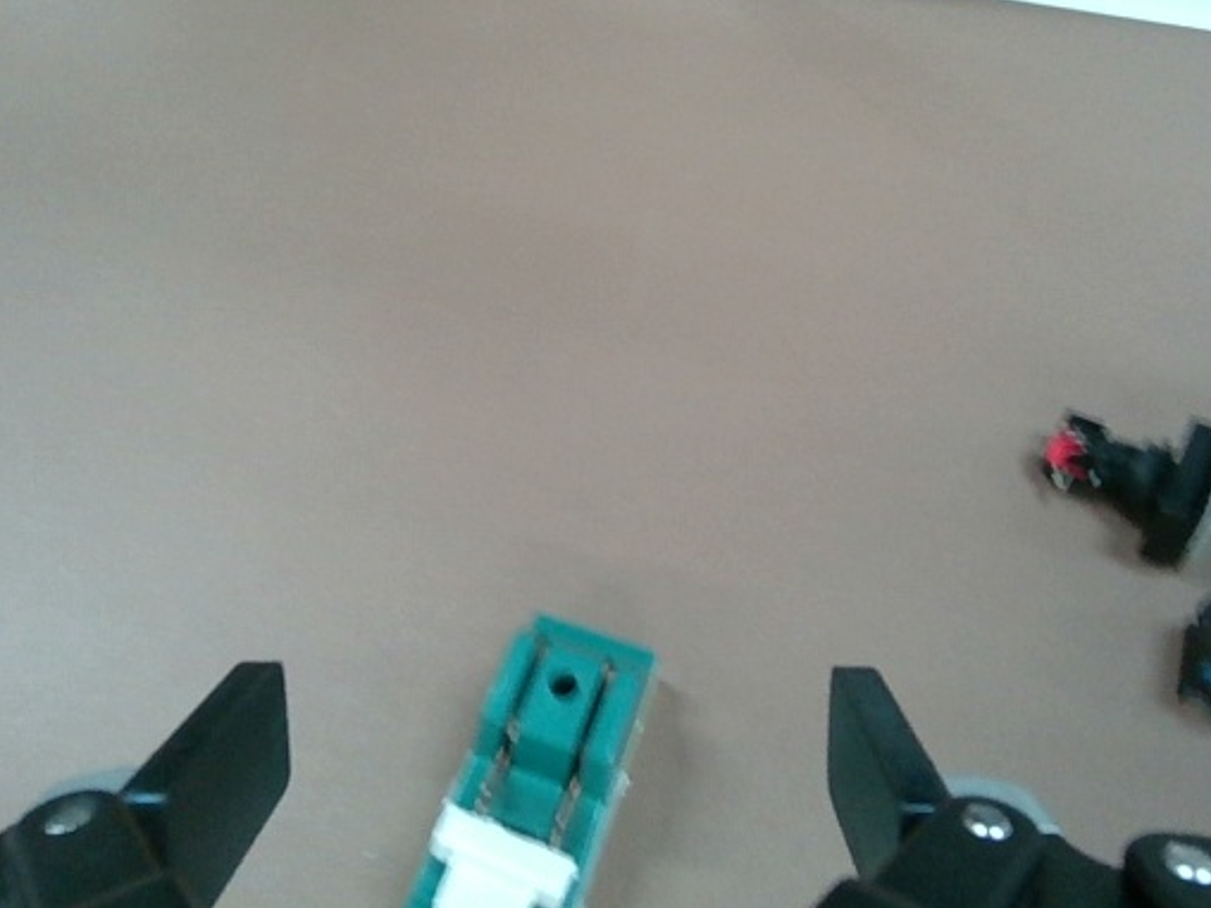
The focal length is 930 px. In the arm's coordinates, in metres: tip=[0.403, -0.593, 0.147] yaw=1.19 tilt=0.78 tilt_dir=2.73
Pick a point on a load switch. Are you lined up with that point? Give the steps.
Load switch: pixel (537, 780)
Going straight down, the gripper lands at: (568, 858)
Gap right in the image: about -0.010 m
Gap up in the image: about 0.022 m
Image right, in the arm's axes = (cos(yaw), sin(yaw)) = (cos(1.19), sin(1.19)) = (0.372, 0.928)
Image up, in the arm's axes = (-sin(yaw), cos(yaw)) = (-0.928, 0.372)
Move = gap right * image right + gap up * image up = -0.010 * (0.372, 0.928) + 0.022 * (-0.928, 0.372) = (-0.024, -0.001) m
Target = tip + move = (0.403, -0.593) + (-0.024, -0.001) = (0.379, -0.594) m
Distance to move = sqrt((-0.024)^2 + (-0.001)^2) = 0.024 m
Lined up (within 0.02 m)? 0.024 >= 0.02, so no
